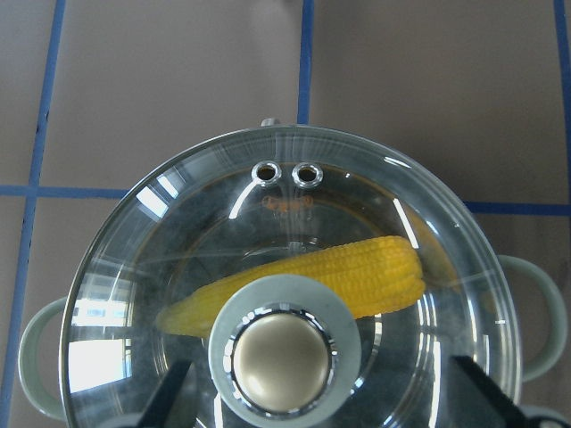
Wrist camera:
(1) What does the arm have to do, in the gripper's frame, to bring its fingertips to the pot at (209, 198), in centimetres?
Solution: Go 6.2 centimetres left, 5.9 centimetres up and 10.8 centimetres forward.
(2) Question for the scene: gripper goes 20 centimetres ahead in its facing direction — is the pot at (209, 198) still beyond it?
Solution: no
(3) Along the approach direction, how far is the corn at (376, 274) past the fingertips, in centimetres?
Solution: Approx. 10.1 centimetres.
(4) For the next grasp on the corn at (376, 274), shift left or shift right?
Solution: For the corn at (376, 274), it's right.
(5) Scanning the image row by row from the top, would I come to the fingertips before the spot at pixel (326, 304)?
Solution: No.
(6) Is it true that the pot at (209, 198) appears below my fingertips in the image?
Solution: No.
